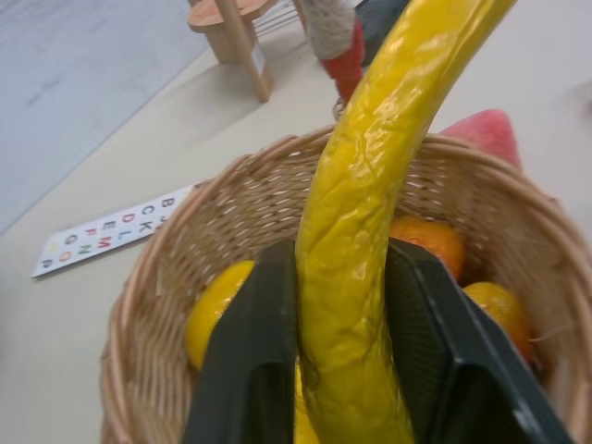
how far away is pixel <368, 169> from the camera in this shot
approximately 0.075 m

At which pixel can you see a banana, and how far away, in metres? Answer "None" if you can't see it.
<360, 232>, 0.074 m

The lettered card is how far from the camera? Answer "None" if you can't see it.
approximately 0.419 m

